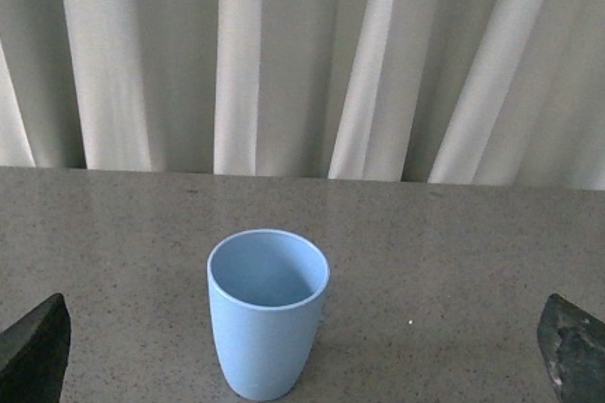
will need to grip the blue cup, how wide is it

6.8cm or so.

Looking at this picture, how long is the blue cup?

Somewhere around 11.7cm.

